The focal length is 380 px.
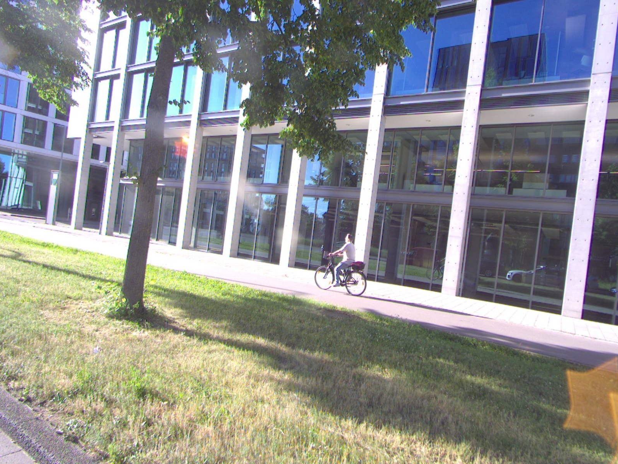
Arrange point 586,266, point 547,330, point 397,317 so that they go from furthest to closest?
point 586,266
point 547,330
point 397,317

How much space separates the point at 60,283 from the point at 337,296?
641 cm

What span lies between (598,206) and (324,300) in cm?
1012

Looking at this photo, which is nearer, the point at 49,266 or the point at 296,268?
the point at 49,266

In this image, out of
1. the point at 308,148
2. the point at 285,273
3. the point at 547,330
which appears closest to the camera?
the point at 308,148

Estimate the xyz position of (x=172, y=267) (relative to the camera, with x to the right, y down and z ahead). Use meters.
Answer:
(-4.71, 1.19, 13.50)

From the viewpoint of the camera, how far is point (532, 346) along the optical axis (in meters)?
7.12

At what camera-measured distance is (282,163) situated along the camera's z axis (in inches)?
812

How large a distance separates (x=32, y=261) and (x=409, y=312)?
9.20 metres

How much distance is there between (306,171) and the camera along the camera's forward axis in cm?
1783

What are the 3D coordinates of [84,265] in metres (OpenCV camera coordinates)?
(-5.76, 0.83, 10.18)

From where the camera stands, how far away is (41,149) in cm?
4373

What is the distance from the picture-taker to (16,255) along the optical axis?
1033 cm

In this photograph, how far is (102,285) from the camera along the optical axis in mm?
7779

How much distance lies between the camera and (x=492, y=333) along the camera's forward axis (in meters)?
7.81

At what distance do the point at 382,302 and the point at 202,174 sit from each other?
65.2ft

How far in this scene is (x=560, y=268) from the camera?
42.9ft

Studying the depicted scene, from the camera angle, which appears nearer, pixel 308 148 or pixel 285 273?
pixel 308 148

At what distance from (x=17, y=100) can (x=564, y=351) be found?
52.2 metres

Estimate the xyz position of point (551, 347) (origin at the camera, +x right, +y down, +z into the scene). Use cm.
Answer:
(479, 218, 718)

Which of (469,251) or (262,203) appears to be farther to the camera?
(262,203)

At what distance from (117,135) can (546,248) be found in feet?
84.5

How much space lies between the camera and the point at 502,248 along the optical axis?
1417 centimetres
